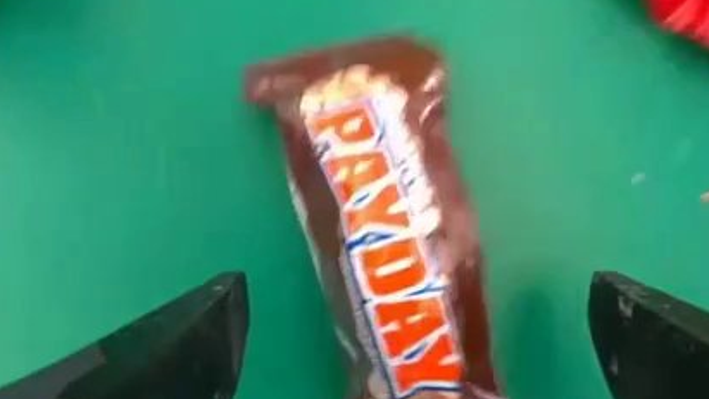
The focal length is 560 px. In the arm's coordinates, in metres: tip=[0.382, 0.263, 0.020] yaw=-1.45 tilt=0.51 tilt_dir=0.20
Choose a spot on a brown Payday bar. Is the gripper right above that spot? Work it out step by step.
Brown Payday bar: at (387, 259)
Where the gripper would land: (419, 299)
Error right in the image ≈ -0.007 m
Error up in the image ≈ 0.008 m
Image right, in the arm's axes = (cos(yaw), sin(yaw)) = (cos(-1.45), sin(-1.45)) = (0.121, -0.993)
Image up, in the arm's axes = (-sin(yaw), cos(yaw)) = (0.993, 0.121)
Move = error right × image right + error up × image up = -0.007 × (0.121, -0.993) + 0.008 × (0.993, 0.121) = (0.007, 0.008) m
Goal = tip + move = (0.382, 0.263) + (0.007, 0.008) = (0.389, 0.271) m
Length of the move = √(0.007² + 0.008²) = 0.011 m
Lined up (within 0.02 m)? 0.011 < 0.02, so yes
